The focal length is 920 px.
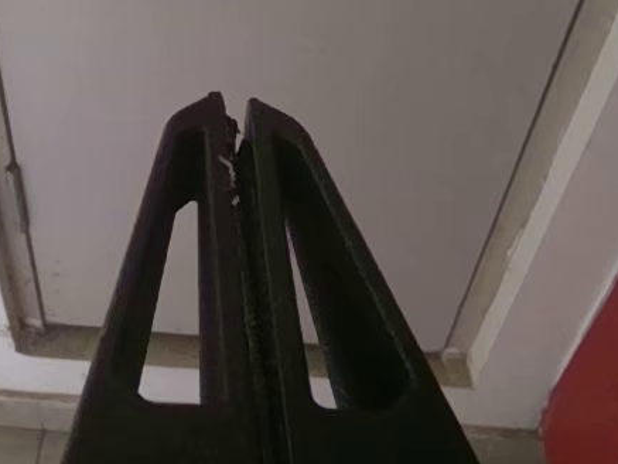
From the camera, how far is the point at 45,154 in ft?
2.988

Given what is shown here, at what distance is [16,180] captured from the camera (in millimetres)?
935

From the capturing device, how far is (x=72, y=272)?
41.82 inches

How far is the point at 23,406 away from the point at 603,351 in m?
0.715

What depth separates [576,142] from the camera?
2.887 feet

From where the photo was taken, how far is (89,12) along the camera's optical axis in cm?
77.6

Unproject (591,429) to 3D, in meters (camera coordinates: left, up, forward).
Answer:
(-0.288, -0.203, 1.039)

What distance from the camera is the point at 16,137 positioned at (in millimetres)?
892

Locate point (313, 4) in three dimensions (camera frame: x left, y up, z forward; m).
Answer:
(-0.002, 0.195, 0.780)

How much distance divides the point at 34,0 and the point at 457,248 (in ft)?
1.715

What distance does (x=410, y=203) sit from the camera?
3.199ft

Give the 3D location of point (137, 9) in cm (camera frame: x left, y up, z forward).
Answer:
(14.9, 19.5, 77.5)

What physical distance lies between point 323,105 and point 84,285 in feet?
1.302

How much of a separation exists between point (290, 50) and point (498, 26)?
176 millimetres

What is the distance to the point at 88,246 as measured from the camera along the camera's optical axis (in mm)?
1024

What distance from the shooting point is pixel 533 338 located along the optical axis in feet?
3.597
